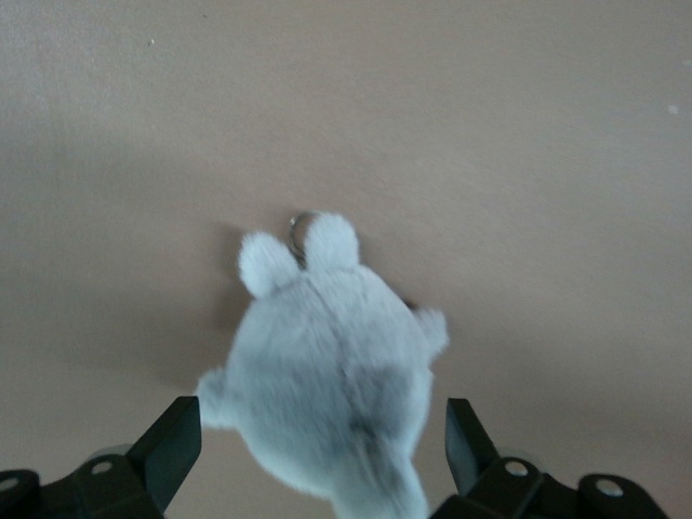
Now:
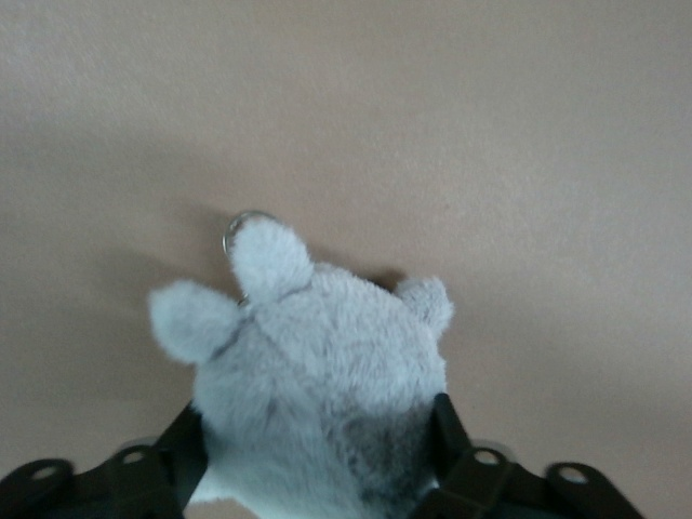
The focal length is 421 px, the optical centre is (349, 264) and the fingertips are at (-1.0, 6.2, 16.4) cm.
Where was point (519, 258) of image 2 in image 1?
[499, 278]
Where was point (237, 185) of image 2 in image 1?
[268, 213]
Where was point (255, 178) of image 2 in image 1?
[283, 209]
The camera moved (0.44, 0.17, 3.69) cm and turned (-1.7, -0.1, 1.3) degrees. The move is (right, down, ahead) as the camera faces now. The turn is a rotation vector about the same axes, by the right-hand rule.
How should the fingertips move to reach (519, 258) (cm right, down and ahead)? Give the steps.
In image 1: (499, 278)
Lens distortion: small
Without the rotation = (499, 278) rotated by (1.7, 0.1, -1.3) degrees = (500, 262)
Shift in x = 500 - 519 = -19 px
Pixels from centre = 500 - 349 = 151 px
Depth = (focal length · move right - pixels from centre · move ahead) / shift = (421 · 0.44 - 151 · 3.69) / (-19) = (185.24 - 557.19) / (-19) = -371.95 / (-19) = 19.6 cm
Right of the camera = (x - centre x) · depth / focal length = (519 - 349) · 19.6 / 421 = 7.9 cm
Down from the camera = (y - centre y) · depth / focal length = (258 - 264) · 19.6 / 421 = -0.3 cm
From the fingertips = (right, down, depth) - fingertips = (7.9, -0.3, 19.6) - (-1.0, 6.2, 16.4) = (8.9, -6.5, 3.2) cm
Would closing now pinch that exact spot? no
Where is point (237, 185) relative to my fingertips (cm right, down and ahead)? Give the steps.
In image 1: (268, 213)
Lens distortion: small
Without the rotation = (268, 213) rotated by (1.7, 0.1, -1.3) degrees = (267, 202)
Shift in x = 267 - 237 = 30 px
Pixels from centre = 267 - 349 = -82 px
Depth = (focal length · move right - pixels from centre · move ahead) / shift = (421 · 0.44 - (-82) · 3.69) / 30 = (185.24 - (-302.58)) / 30 = 487.82 / 30 = 16.3 cm
Right of the camera = (x - centre x) · depth / focal length = (237 - 349) · 16.3 / 421 = -4.3 cm
Down from the camera = (y - centre y) · depth / focal length = (185 - 264) · 16.3 / 421 = -3.1 cm
From the fingertips = (right, down, depth) - fingertips = (-4.3, -3.1, 16.3) - (-1.0, 6.2, 16.4) = (-3.3, -9.3, -0.1) cm
Would closing now pinch that exact spot? no
